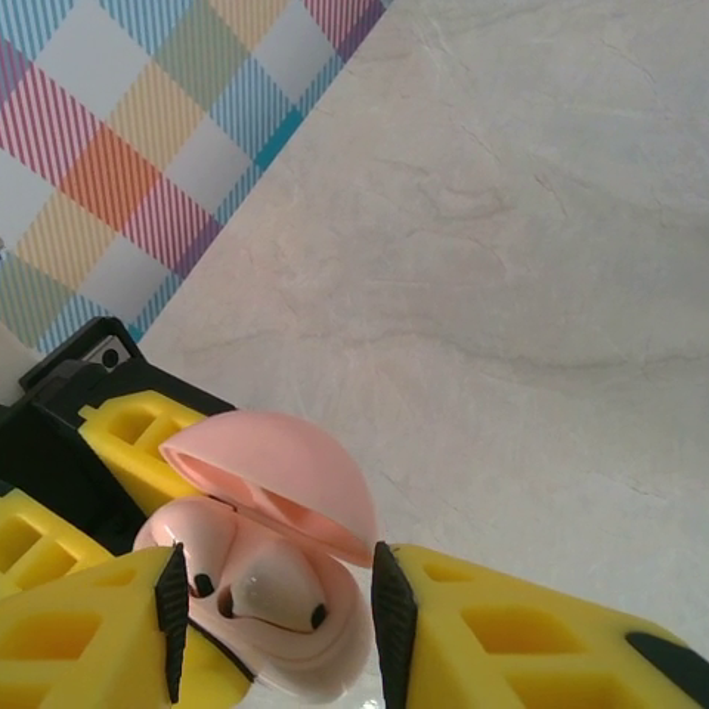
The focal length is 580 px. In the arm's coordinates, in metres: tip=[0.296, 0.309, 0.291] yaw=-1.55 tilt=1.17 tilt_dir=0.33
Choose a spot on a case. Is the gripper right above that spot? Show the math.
Case: pixel (281, 483)
Going straight down, the gripper lands at: (305, 584)
Offset right in the image ~ 0.003 m
Offset up in the image ~ 0.014 m
Image right, in the arm's axes = (cos(yaw), sin(yaw)) = (cos(-1.55), sin(-1.55)) = (0.021, -1.000)
Image up, in the arm's axes = (-sin(yaw), cos(yaw)) = (1.000, 0.021)
Move = offset right * image right + offset up * image up = 0.003 * (0.021, -1.000) + 0.014 * (1.000, 0.021) = (0.014, -0.003) m
Goal = tip + move = (0.296, 0.309) + (0.014, -0.003) = (0.310, 0.306) m
Distance to move = sqrt(0.014**2 + (-0.003)**2) = 0.014 m
Lined up (within 0.02 m)? 0.014 < 0.02, so yes
